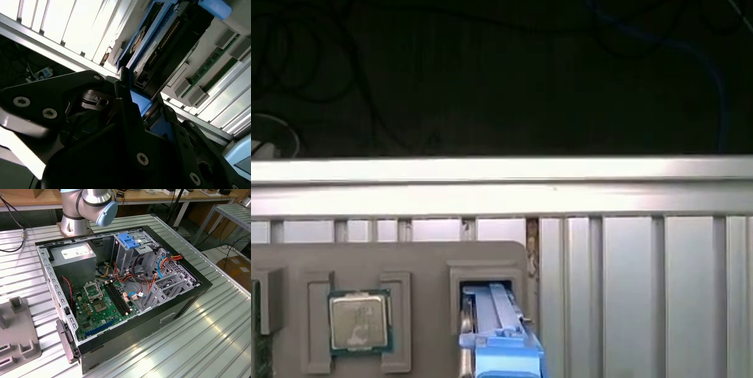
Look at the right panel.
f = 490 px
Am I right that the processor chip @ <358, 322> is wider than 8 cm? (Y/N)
N
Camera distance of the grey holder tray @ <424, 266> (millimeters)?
297 mm
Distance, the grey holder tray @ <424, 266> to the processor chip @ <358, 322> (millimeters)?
51 mm
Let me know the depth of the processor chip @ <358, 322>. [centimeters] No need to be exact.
28 cm
